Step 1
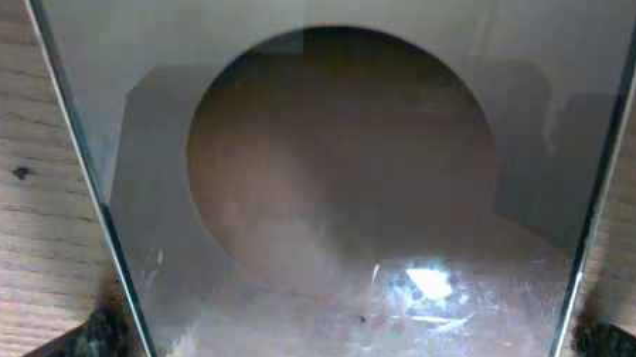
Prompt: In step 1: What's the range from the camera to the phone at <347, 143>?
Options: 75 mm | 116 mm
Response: 75 mm

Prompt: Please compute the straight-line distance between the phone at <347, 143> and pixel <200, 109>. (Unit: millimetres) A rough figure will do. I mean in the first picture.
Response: 24 mm

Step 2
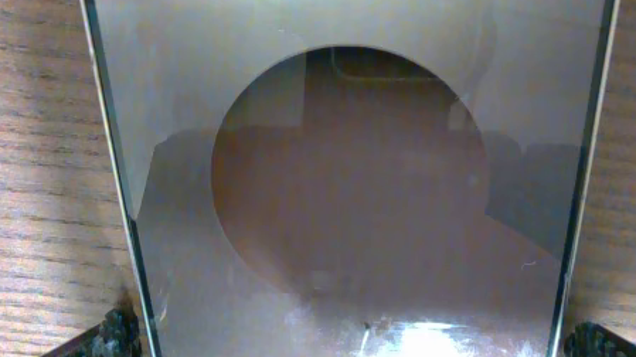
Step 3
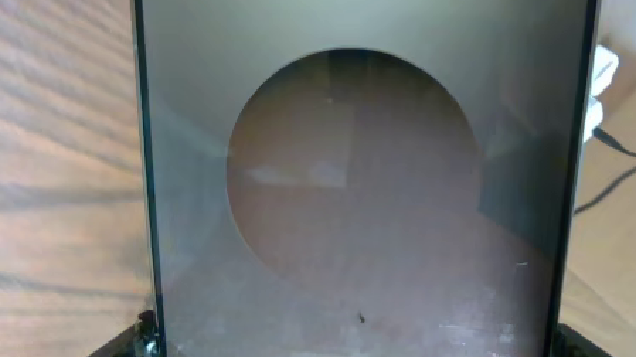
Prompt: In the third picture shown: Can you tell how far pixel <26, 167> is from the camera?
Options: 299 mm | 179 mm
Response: 179 mm

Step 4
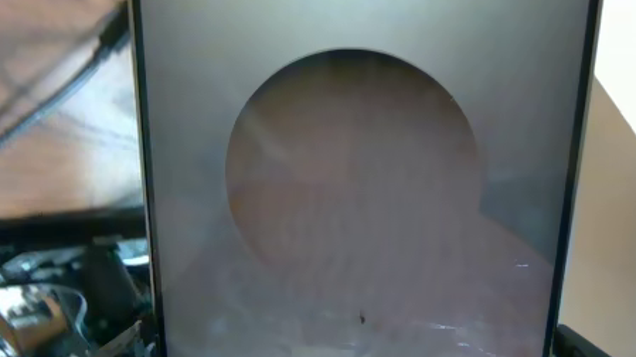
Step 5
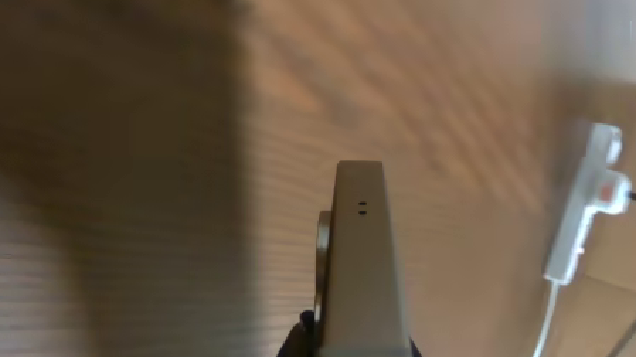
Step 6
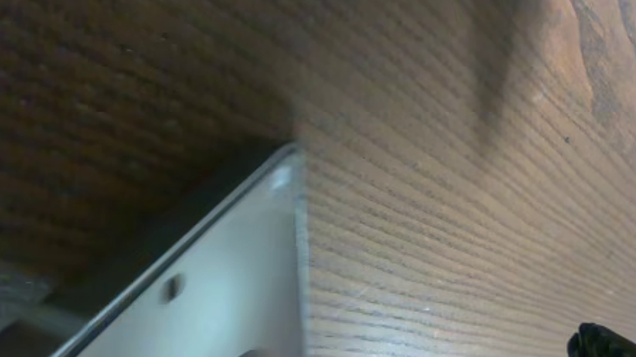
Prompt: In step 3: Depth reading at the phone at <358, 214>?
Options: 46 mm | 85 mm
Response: 85 mm

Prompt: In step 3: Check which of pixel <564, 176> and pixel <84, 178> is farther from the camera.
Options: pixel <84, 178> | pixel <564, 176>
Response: pixel <84, 178>

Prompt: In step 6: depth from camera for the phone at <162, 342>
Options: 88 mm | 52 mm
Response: 88 mm

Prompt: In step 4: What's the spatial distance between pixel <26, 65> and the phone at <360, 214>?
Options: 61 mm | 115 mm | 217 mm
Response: 217 mm

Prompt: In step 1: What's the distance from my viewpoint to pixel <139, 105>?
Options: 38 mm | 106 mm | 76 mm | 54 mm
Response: 76 mm

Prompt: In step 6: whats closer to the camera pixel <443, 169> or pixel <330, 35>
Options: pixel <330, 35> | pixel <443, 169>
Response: pixel <330, 35>

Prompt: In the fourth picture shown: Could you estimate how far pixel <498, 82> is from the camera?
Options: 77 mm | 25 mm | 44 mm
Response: 77 mm

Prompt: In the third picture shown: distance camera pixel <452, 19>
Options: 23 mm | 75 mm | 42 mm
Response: 75 mm

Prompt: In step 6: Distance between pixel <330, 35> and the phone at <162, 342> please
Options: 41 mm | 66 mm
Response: 66 mm

